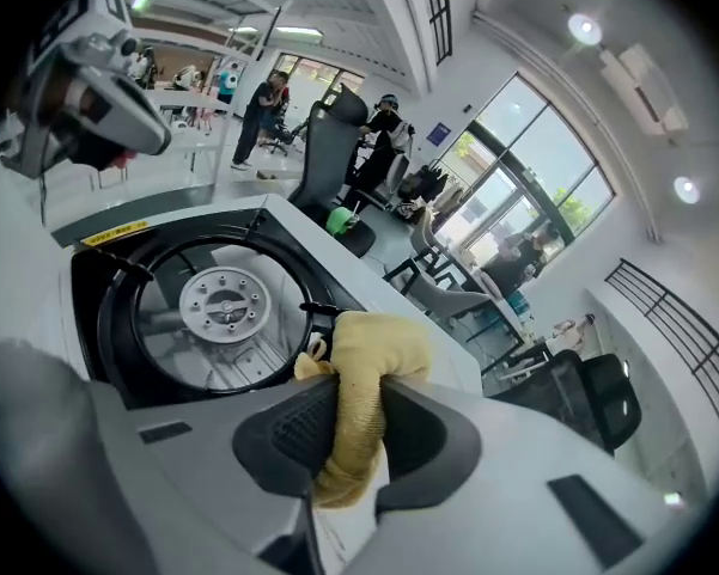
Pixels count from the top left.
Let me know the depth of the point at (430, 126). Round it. The depth is 2.71 m.
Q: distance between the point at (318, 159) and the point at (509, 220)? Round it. approx 4.15 m
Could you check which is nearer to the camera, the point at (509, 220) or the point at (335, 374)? The point at (335, 374).
